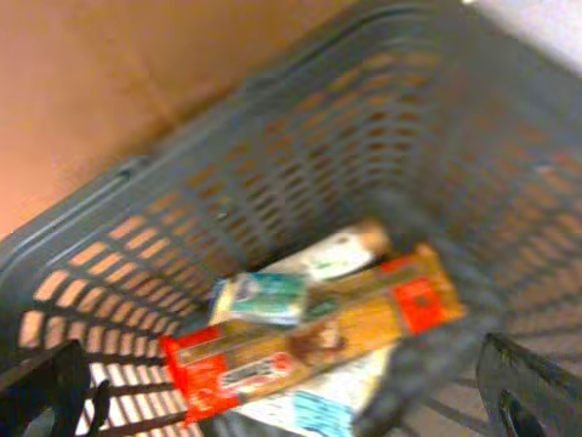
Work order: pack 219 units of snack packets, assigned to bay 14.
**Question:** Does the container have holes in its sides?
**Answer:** Yes, it does.

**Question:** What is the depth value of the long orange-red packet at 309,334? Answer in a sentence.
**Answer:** Relative to the camera, the long orange-red packet at 309,334 sits at a depth of 399 millimetres.

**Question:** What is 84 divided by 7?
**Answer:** It's 12.

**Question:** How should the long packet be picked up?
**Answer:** Grip it gently across its narrow width and lift it slowly so the wrapper and contents aren't crushed.

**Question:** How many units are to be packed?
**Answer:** The work order calls for 219 units.

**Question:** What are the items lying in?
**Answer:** They are lying at the bottom of a dark grey plastic basket.

